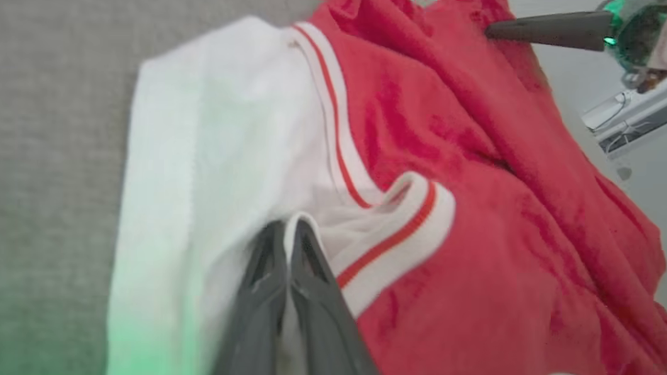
### Based on this photo, what's the distance between the spot at <10, 374> and the spot at <615, 110> in inches?
Straight line: 64.0 inches.

### Tell me the distance from the camera to the spot at <166, 3>. Measure in inches.
5.9 inches.

### Camera-to-spot at <10, 374> range in inches?
It's 2.7 inches away.

### How much is the distance from the spot at <104, 103> to the spot at <166, 3> in inches?
I'd say 2.7 inches.

### which is nearer, the spot at <615, 110> or the spot at <104, 103>
I'd say the spot at <104, 103>.

